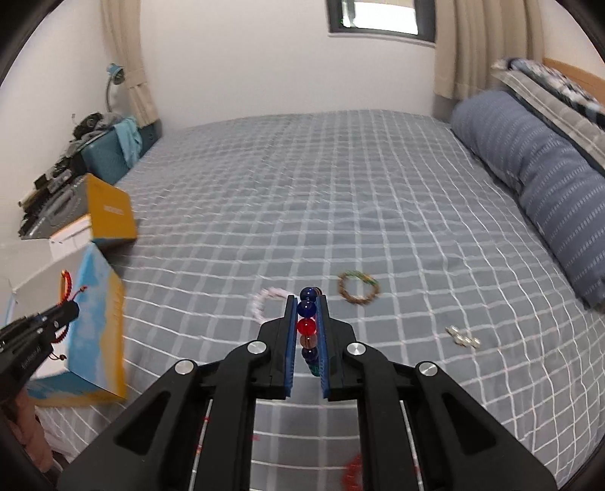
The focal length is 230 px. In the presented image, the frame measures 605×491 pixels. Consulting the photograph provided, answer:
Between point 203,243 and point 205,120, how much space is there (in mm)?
924

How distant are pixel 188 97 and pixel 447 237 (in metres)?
1.267

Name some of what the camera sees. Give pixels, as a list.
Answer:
- blue bolster pillow (529, 181)
- multicoloured glass bead bracelet (306, 319)

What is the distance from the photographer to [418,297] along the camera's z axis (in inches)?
11.63

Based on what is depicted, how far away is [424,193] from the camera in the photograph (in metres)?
0.511

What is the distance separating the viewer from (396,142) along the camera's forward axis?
72.4 cm

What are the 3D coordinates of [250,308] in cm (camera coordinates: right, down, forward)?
(-8.0, 8.6, 30.6)

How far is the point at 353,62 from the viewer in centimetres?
76.4

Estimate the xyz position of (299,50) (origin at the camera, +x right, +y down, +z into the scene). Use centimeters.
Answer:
(-4.1, -84.9, 74.7)

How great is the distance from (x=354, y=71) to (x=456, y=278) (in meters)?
0.949

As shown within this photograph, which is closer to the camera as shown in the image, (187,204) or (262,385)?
(262,385)

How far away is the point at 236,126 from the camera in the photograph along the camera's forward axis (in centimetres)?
91.4

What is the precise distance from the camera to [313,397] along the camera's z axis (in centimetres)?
21.2

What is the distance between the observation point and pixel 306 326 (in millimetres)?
115

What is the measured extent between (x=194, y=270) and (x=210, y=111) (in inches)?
38.73

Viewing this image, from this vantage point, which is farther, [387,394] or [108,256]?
[108,256]

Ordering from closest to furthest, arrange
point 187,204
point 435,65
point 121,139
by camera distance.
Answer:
point 187,204 < point 435,65 < point 121,139

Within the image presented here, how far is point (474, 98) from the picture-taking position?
0.577 meters
